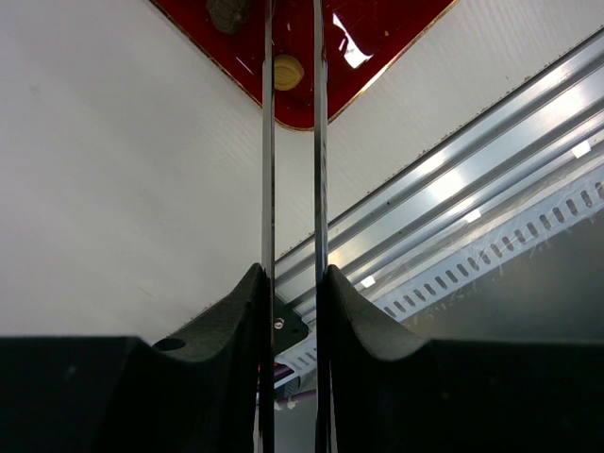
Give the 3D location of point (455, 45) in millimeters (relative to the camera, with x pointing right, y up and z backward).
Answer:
(100, 119, -240)

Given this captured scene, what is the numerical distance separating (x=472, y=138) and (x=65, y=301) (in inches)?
15.56

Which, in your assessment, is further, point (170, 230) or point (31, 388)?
point (170, 230)

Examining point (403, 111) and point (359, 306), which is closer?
point (359, 306)

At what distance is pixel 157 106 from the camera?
0.263 meters

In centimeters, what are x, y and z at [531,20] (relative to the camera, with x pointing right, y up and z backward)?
(14.5, 13.2, -23.1)

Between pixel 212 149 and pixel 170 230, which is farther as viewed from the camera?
pixel 170 230

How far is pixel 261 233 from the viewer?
0.314 metres

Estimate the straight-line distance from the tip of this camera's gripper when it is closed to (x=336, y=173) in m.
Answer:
0.153

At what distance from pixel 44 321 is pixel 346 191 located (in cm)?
33.5

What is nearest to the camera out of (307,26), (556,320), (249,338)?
(249,338)

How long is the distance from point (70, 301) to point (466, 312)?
388 millimetres

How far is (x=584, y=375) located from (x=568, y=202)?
32.4 cm

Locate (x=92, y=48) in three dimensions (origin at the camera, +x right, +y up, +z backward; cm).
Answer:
(-14.0, 12.0, -24.4)

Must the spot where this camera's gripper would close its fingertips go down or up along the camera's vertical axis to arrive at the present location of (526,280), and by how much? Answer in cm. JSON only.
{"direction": "down", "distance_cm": 2.9}

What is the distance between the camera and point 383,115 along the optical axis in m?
0.264

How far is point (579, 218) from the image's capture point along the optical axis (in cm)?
30.2

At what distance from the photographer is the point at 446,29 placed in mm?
235

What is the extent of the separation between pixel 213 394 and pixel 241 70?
0.226m

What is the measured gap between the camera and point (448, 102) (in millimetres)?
258

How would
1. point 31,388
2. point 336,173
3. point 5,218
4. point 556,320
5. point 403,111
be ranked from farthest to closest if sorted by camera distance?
point 556,320
point 5,218
point 336,173
point 403,111
point 31,388

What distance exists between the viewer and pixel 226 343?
0.235 feet

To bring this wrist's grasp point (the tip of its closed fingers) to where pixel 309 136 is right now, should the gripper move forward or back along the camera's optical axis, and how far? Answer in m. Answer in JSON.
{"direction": "forward", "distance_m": 0.123}

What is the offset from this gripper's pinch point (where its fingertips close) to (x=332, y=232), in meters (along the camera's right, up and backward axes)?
(0.029, 0.015, -0.166)

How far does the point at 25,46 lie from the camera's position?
0.244 meters

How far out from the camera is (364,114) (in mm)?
264

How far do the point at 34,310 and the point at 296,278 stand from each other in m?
0.269
